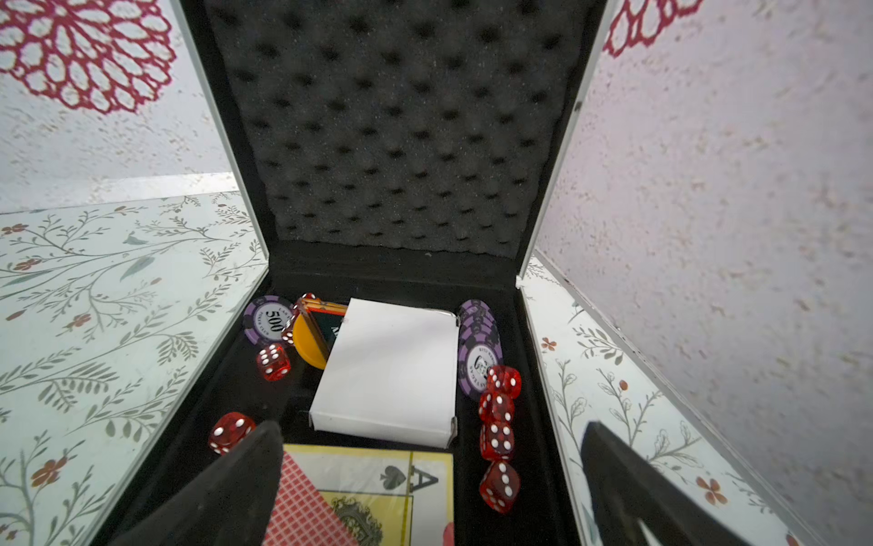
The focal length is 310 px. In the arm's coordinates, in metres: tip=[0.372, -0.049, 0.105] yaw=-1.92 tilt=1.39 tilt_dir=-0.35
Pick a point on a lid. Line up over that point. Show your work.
Lid: pixel (395, 112)
Where the gripper would land: (428, 522)
Offset right in the picture ≈ -0.027 m
Offset up in the picture ≈ 0.155 m
Picture right, in the arm's axes = (cos(yaw), sin(yaw)) = (cos(-1.92), sin(-1.92)) = (-0.342, -0.940)
Picture up, in the arm's axes = (-sin(yaw), cos(yaw)) = (0.940, -0.342)
Move = offset right × picture right + offset up × picture up = -0.027 × (-0.342, -0.940) + 0.155 × (0.940, -0.342) = (0.155, -0.028) m
Target = tip + move = (0.372, -0.049) + (0.155, -0.028) = (0.527, -0.077) m
Distance to move = √(0.155² + (-0.028)²) = 0.158 m
Lined up before moving (within 0.02 m)? 0.158 ≥ 0.02, so no
